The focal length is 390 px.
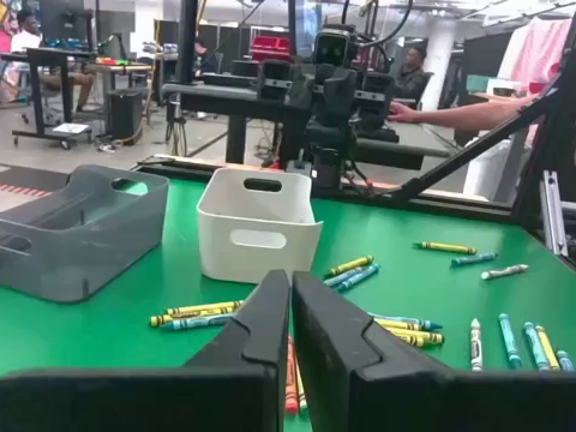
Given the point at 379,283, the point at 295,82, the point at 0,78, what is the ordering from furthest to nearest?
the point at 0,78 > the point at 295,82 > the point at 379,283

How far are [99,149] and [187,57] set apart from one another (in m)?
3.295

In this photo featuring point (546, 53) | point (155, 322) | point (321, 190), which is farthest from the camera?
point (546, 53)

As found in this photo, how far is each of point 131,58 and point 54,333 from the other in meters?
5.182

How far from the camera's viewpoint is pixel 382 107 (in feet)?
1.822

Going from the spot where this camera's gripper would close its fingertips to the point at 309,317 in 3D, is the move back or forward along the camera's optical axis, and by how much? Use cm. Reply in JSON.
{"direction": "back", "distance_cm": 2.6}

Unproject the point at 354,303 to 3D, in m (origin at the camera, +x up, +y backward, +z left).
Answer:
(-0.094, -0.428, -0.071)

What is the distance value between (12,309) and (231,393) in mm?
402

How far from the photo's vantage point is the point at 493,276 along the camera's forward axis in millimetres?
523

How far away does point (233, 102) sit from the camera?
41.53 inches

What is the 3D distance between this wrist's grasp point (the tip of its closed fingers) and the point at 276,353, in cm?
4.9

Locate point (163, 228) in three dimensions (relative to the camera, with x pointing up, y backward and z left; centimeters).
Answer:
(-1.8, -53.9, 17.7)

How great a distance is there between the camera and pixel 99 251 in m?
0.365

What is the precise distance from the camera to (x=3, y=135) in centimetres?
403.6

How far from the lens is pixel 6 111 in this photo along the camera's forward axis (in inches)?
196.55

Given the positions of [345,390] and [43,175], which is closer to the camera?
[345,390]

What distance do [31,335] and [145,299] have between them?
0.341 feet

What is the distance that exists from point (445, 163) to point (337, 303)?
0.699 metres

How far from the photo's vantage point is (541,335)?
404 millimetres

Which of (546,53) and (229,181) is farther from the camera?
(546,53)

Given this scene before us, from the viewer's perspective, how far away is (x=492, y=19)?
13.205 feet

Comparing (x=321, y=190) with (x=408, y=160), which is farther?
(x=408, y=160)

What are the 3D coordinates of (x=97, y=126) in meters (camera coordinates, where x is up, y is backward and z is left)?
(1.049, -4.379, 2.233)

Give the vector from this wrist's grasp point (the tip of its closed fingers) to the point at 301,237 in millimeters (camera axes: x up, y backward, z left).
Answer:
(-2, -298, -13)

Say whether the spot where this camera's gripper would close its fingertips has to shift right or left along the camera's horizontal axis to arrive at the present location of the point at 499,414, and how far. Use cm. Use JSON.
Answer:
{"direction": "right", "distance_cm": 1.9}

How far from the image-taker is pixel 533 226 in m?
0.721

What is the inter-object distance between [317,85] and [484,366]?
40.2 centimetres
